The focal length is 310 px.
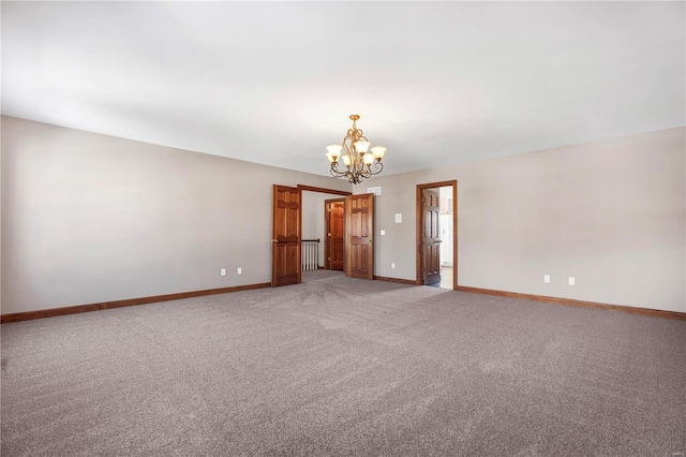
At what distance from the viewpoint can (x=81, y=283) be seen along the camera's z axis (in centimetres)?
432

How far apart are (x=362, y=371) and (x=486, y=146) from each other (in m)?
4.08

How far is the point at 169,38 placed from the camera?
7.39 feet

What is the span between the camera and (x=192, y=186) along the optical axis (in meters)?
5.41

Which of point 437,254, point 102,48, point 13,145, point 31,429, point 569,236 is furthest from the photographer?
point 437,254

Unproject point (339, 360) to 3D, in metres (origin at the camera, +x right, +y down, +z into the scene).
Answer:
(-0.03, 1.16, 2.74)

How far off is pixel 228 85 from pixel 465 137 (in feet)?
10.8

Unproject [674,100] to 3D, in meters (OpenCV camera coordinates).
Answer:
(3.49, -1.35, 3.28)

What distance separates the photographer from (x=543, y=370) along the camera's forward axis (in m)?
2.53

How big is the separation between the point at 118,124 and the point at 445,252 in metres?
9.91

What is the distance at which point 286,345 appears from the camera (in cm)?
310

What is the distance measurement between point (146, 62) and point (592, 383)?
431 centimetres

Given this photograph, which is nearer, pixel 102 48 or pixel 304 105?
pixel 102 48

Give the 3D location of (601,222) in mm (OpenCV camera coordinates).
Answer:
(3830, -87, 4609)

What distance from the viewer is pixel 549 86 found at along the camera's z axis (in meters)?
2.97

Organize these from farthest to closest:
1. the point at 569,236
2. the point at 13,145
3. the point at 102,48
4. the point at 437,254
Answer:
the point at 437,254 > the point at 569,236 > the point at 13,145 > the point at 102,48

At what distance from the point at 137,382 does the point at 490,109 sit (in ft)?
13.9

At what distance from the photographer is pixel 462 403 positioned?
2.05 m

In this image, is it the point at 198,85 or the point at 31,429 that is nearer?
the point at 31,429

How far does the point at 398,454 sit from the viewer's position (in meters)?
1.59

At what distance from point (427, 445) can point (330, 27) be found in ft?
8.64

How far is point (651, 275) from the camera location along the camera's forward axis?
4.25 metres

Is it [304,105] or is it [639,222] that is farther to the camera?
[639,222]
